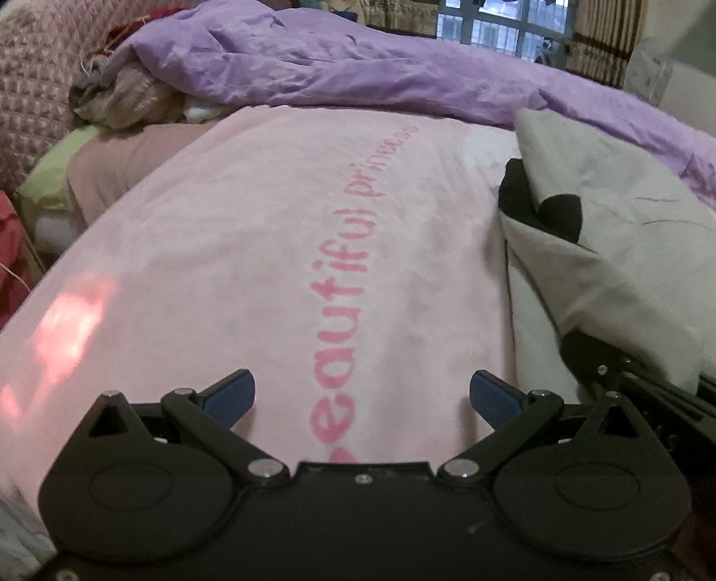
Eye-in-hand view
Question: What's the extra depth of the spot at (x=282, y=322) beyond the spot at (x=292, y=418) in centimetres?
Answer: roughly 4.0 centimetres

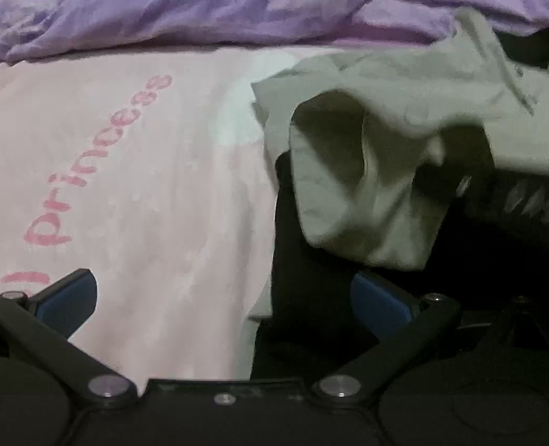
Question: What's the extra depth of the spot at (x=493, y=19) beyond the pink blanket seen at (x=112, y=160) in centimetres?
Answer: roughly 11.3 centimetres

